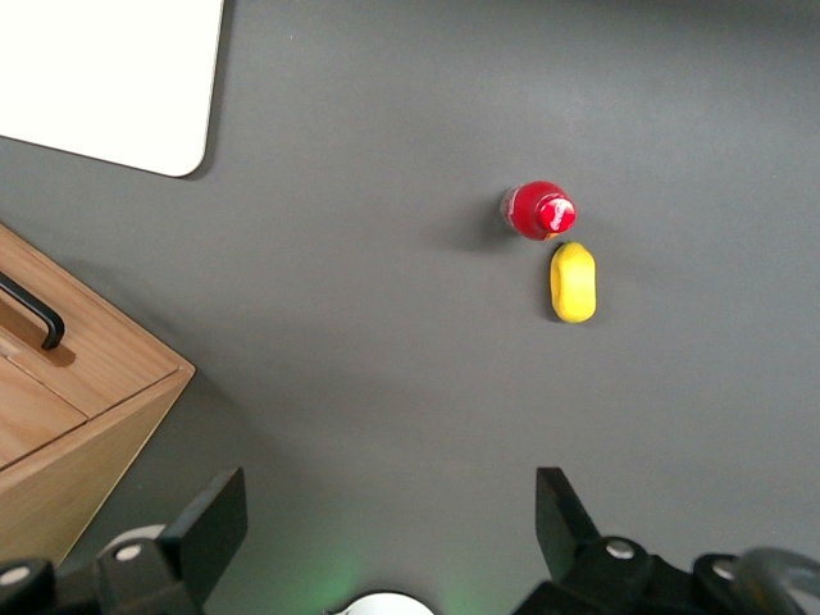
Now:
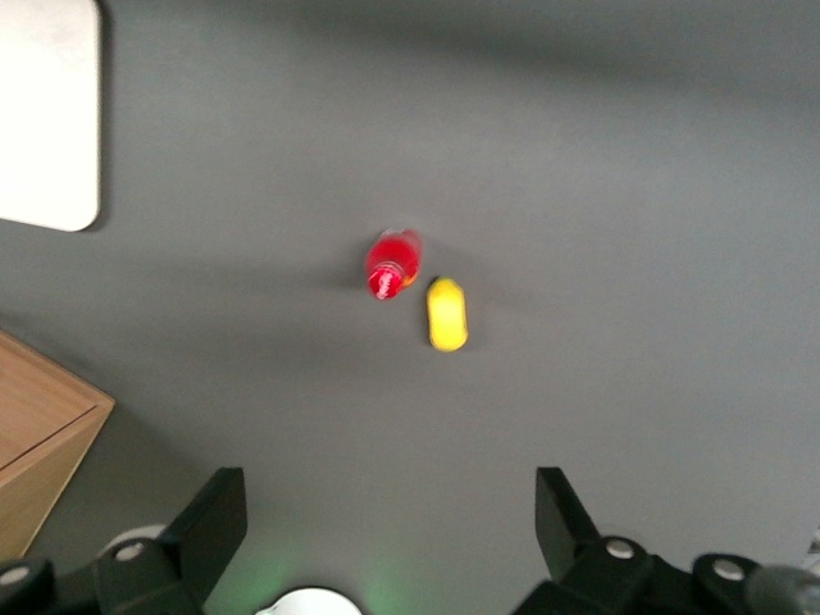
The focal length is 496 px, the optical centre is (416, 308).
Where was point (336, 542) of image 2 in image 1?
[422, 541]
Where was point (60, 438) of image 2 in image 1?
[147, 396]
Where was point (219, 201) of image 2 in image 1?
[334, 150]
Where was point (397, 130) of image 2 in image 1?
[534, 78]
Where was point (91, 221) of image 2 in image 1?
[195, 167]
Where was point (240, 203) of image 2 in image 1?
[356, 152]
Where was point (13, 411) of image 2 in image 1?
[100, 362]
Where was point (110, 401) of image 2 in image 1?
[191, 367]
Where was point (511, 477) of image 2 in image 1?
[626, 474]
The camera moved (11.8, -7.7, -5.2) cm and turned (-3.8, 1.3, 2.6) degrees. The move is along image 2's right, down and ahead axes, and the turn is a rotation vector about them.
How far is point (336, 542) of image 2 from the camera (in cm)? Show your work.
In image 1: (422, 541)
Lens distortion: small
With the camera's turn undone = (422, 541) rotated by (3.8, -1.3, -2.6) degrees = (420, 502)
Shift in x = 420 - 336 = 84 px
Pixels from centre = 420 - 416 = 4 px
Depth = (focal length × move right - pixels from centre × move ahead) / shift = (496 × 11.8 - 4 × (-5.2)) / 84 = (5852.8 - (-20.8)) / 84 = 5873.6 / 84 = 69.9 cm
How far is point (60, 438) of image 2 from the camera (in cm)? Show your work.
In image 1: (147, 396)
Lens distortion: small
With the camera's turn undone = (147, 396) rotated by (3.8, -1.3, -2.6) degrees = (139, 376)
Shift in x = 139 - 60 = 79 px
Pixels from centre = 139 - 416 = -277 px
Depth = (focal length × move right - pixels from centre × move ahead) / shift = (496 × 11.8 - (-277) × (-5.2)) / 79 = (5852.8 - 1440.4) / 79 = 4412.4 / 79 = 55.9 cm
